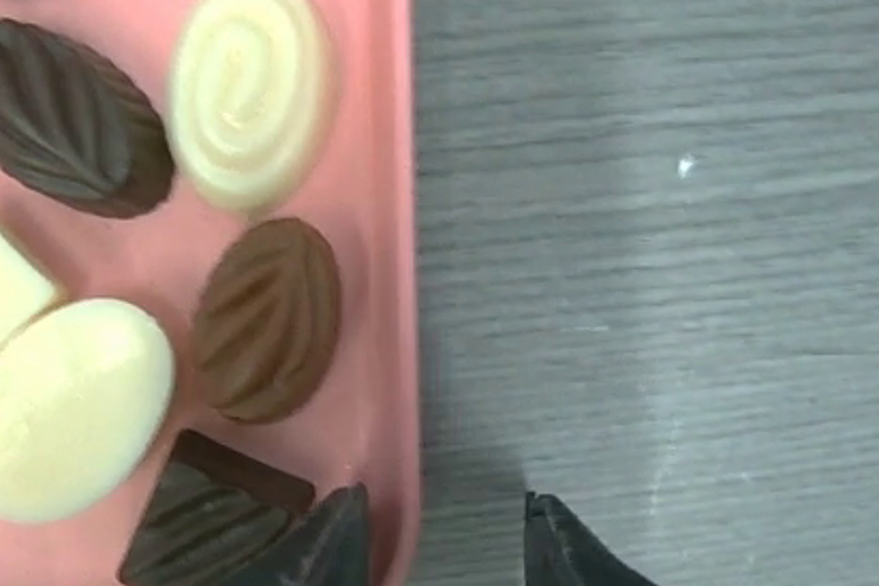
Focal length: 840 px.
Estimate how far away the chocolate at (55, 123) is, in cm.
13.3
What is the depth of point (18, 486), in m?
0.133
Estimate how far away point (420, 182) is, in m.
0.149
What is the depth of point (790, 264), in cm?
15.6
